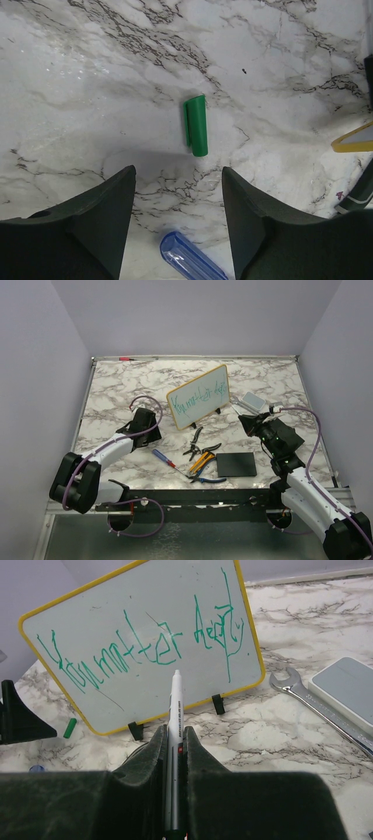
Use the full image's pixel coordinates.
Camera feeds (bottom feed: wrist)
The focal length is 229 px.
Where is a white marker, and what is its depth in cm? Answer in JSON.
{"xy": [175, 709], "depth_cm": 15.2}
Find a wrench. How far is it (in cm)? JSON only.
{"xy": [309, 703], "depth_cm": 31.3}
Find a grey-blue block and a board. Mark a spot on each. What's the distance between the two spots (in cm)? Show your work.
Grey-blue block: pixel (343, 691), depth ≈ 28.7 cm
Board: pixel (94, 607), depth ≈ 29.0 cm
Difference in the image plane ≈ 33.6 cm
Depth difference = 29.0 - 28.7 = 0.3 cm
Total distance = √(difference in the image plane² + depth difference²) = √(33.6² + 0.3²) = 33.6 cm
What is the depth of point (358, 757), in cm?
25.8
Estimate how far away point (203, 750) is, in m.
0.10
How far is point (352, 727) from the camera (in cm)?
27.4
